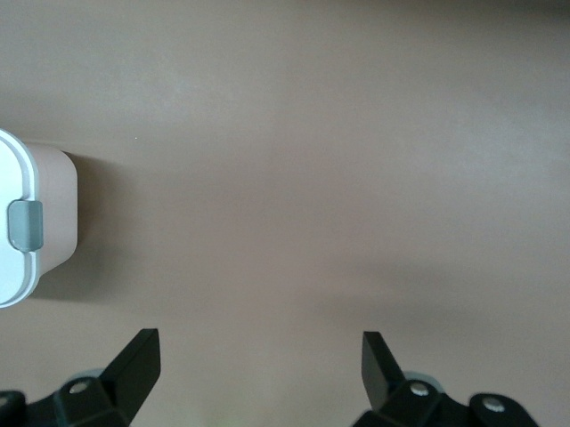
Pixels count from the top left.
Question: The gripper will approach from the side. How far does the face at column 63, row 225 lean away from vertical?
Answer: 10 degrees.

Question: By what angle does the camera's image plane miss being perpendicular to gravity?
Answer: 9 degrees.

